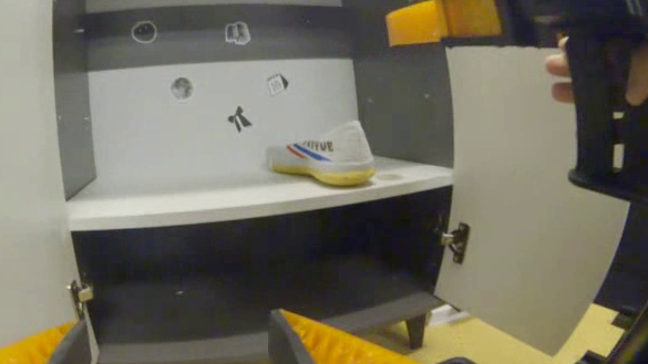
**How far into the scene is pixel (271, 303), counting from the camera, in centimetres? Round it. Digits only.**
48

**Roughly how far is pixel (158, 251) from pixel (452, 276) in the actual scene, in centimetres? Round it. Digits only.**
47

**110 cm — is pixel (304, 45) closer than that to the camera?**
yes

